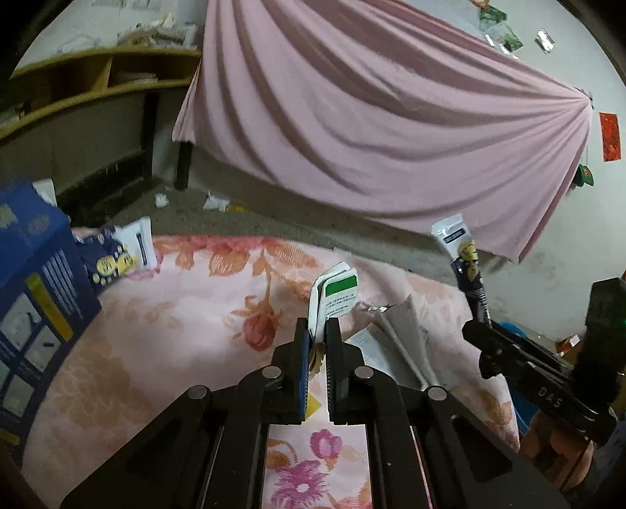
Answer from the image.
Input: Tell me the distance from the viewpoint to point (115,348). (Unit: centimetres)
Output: It's 10.2 cm away.
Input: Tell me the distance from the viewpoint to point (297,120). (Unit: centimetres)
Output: It's 77.0 cm away.
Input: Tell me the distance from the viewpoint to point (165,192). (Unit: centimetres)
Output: It's 101.7 cm away.
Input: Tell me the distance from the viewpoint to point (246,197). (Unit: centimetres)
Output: It's 111.1 cm away.
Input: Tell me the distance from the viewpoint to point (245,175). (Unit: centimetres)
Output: It's 104.2 cm away.
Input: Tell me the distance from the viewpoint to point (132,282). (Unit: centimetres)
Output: It's 14.5 cm away.
